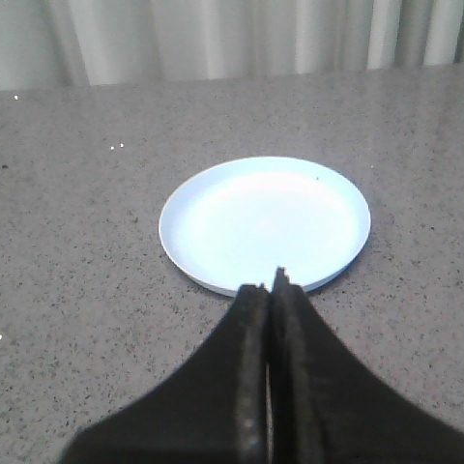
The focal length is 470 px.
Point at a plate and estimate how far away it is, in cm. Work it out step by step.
Pixel: (250, 217)
Opposite edges: (159, 231), (369, 218)
Apparent span = sqrt((369 - 159)^2 + (231 - 218)^2) = 210 px
Physical span ≈ 18.1 cm
Depth = focal length * physical span / apparent span = 470 * 18.1 / 210 = 40.5 cm
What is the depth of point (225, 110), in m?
0.616
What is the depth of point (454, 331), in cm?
33.8
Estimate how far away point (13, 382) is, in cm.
32.0
